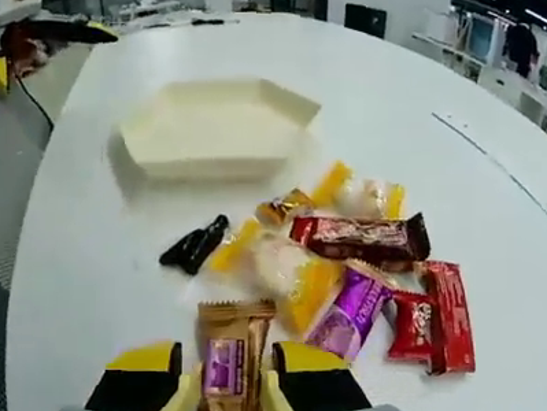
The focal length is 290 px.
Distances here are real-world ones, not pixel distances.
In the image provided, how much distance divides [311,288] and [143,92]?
15.87 inches

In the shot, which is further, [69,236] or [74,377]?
[69,236]

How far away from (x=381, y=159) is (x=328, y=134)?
2.65 inches

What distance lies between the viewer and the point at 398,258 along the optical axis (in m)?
0.17

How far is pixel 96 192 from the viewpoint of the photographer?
22.3cm

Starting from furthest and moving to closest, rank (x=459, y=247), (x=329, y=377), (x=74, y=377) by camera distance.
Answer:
1. (x=459, y=247)
2. (x=74, y=377)
3. (x=329, y=377)

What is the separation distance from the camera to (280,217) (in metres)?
0.21

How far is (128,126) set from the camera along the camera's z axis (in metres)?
0.28

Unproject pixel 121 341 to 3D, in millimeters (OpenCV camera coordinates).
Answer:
(-83, 77, 132)

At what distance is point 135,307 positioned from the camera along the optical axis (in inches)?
5.90

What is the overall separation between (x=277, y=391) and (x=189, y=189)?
0.19 m

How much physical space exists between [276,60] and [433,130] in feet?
1.16

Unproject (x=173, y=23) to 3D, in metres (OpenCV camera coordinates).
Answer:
(-0.405, -0.810, 1.040)

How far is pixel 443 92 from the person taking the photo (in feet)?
1.84

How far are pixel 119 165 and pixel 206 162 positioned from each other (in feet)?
0.35

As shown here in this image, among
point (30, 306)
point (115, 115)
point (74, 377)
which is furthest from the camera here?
point (115, 115)

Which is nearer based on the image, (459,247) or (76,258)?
(76,258)

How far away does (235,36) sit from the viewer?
792mm

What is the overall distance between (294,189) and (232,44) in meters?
0.63

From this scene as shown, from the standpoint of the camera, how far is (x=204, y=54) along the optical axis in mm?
592

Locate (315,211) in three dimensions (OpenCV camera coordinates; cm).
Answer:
(3.3, 0.5, 22.0)

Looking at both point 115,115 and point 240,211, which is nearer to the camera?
point 240,211

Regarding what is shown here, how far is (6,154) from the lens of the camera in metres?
0.23
